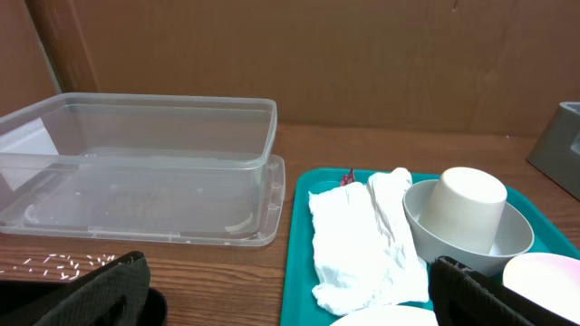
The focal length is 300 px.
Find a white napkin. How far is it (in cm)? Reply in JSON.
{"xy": [372, 270], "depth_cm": 27.5}
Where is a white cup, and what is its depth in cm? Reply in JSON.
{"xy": [459, 217], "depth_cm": 27.0}
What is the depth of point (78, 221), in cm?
32.6
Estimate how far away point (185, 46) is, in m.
0.557
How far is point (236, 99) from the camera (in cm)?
42.0
